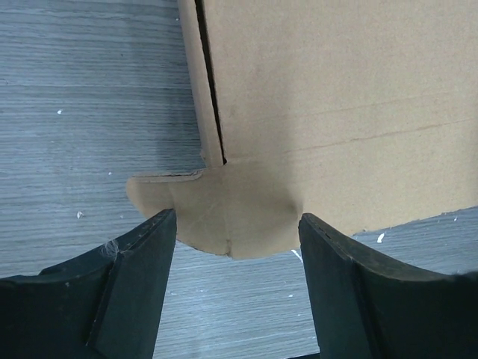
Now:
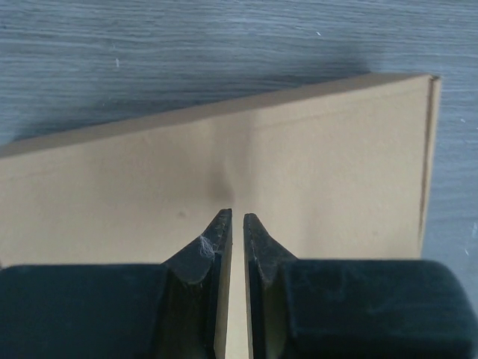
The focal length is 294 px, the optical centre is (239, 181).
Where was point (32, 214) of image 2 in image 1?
out of view
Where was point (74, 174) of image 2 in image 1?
out of view
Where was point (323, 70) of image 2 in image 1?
out of view
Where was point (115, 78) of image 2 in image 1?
out of view
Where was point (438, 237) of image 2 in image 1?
out of view
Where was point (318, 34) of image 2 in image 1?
out of view
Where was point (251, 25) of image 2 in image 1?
out of view
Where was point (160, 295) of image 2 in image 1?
on the gripper
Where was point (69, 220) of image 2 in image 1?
out of view
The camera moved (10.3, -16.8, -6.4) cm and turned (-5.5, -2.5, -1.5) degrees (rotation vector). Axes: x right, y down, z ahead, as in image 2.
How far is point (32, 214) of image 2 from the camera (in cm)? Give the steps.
In image 1: out of view, so can't triangulate
Depth ≈ 14.7 cm
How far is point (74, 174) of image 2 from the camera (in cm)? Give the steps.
In image 1: out of view, so can't triangulate
Depth ≈ 14.5 cm
